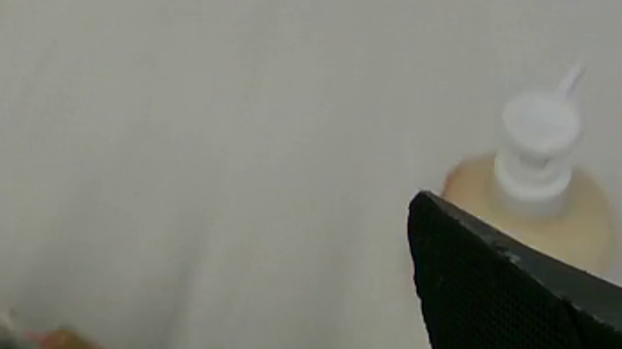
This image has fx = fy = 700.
> Forward gap along the approach axis between gripper tips and the cream bottle? Roughly is fine. Don't use digits.
Eight centimetres
> Lateral offset, tool tip to the cream bottle? Roughly is fine. Don't use digits.
Right thirteen centimetres
